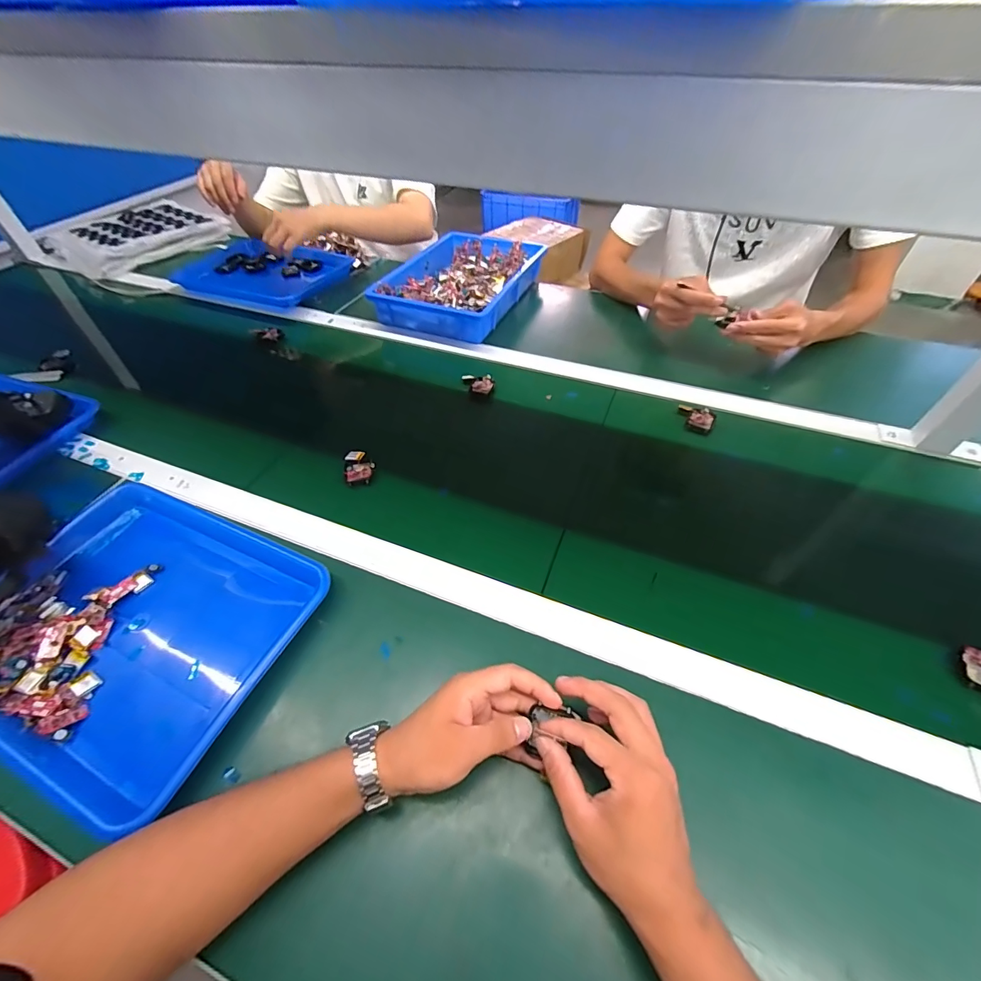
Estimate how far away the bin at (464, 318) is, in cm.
89.4
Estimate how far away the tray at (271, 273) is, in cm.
96.7
